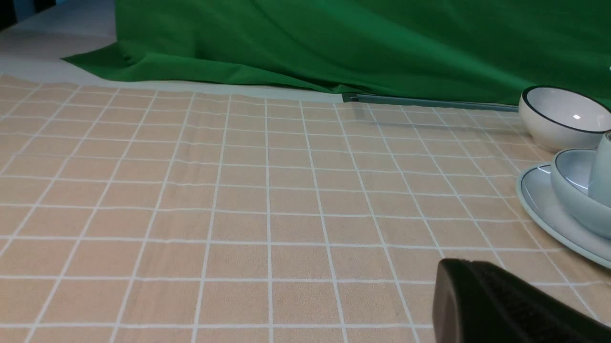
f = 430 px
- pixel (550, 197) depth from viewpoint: 16.4 inches.
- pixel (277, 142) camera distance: 19.1 inches.
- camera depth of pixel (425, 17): 23.8 inches.
